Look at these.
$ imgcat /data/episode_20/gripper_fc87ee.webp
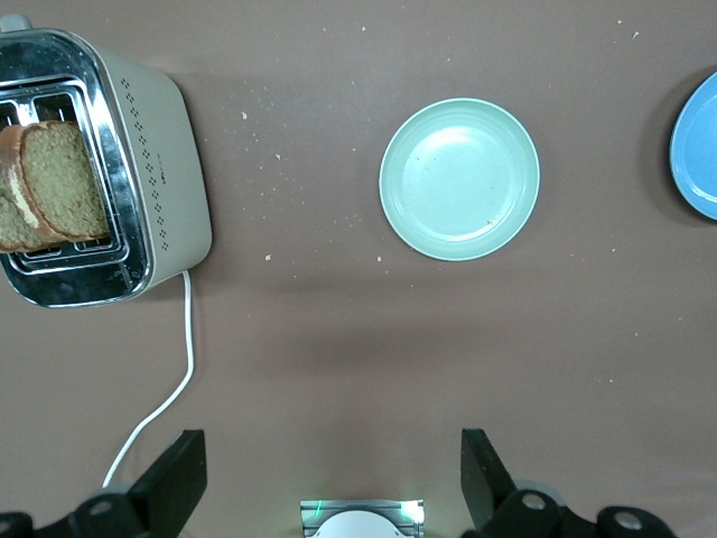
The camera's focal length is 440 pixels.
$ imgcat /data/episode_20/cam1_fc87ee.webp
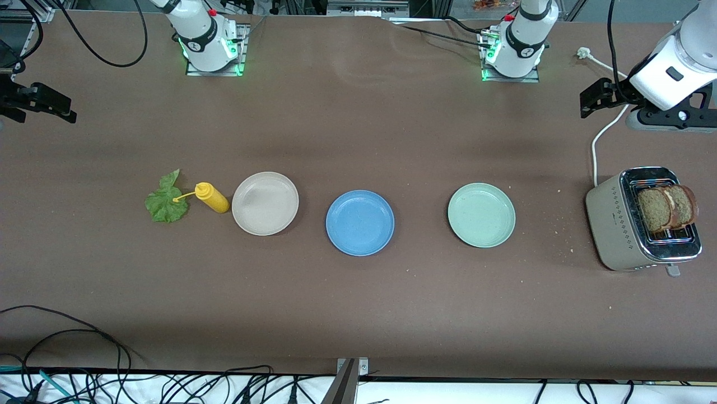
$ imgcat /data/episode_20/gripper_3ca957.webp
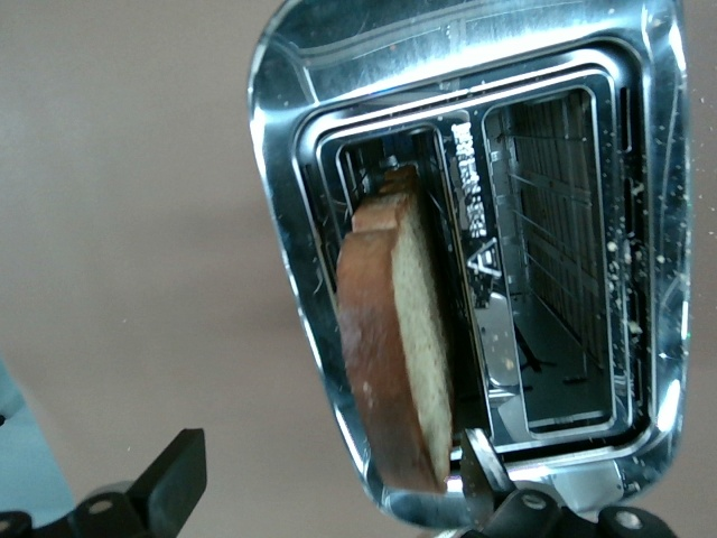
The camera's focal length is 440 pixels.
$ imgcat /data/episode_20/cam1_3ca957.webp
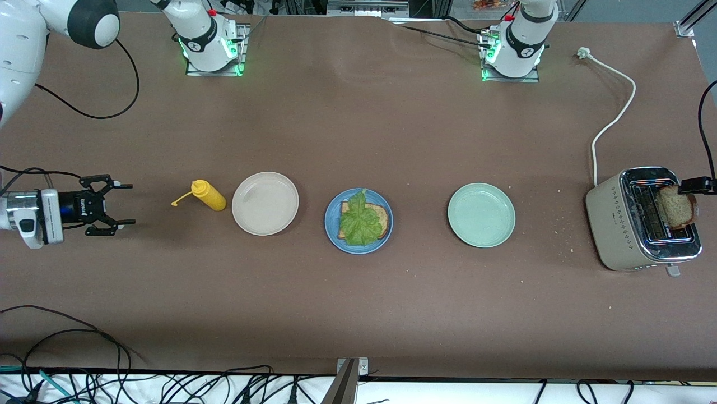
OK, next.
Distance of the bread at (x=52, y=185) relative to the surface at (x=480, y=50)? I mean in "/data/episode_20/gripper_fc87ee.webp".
About 47.9 centimeters, straight-line.
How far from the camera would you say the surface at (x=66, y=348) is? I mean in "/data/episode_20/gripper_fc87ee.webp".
About 63.5 centimeters.
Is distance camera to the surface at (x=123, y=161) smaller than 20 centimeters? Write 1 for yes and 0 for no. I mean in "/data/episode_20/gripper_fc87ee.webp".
0
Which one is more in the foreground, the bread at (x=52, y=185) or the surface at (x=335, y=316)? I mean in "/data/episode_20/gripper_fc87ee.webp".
The nearer one is the bread at (x=52, y=185).
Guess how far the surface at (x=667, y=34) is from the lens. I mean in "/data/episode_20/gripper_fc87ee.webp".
It's about 51.2 centimeters away.
